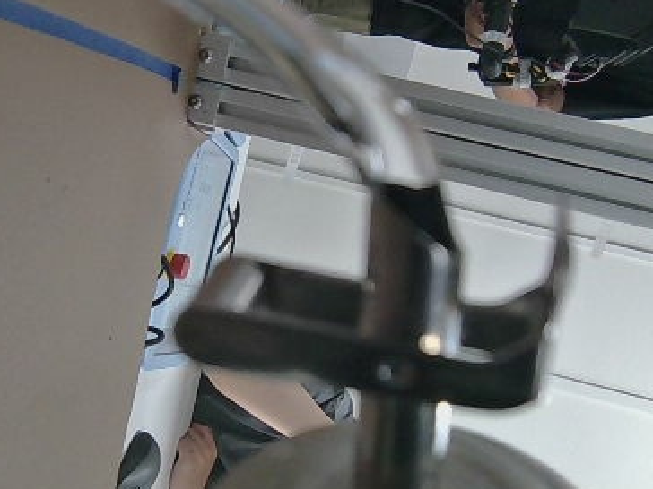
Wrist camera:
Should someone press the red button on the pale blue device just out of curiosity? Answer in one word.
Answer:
No
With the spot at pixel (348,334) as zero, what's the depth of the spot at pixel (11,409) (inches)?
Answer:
10.7 inches
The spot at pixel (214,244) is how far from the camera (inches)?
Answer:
43.3 inches
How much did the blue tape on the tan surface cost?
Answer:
The photo can't tell us what the tape cost.
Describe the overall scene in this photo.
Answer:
A blurry, curved shiny metal tube and a dark bracket-like part fill the foreground. Behind them are a tan surface, a grooved grey metal beam and pale panels. Parts of people are visible near the top and bottom edges.
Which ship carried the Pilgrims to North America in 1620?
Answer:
The Mayflower
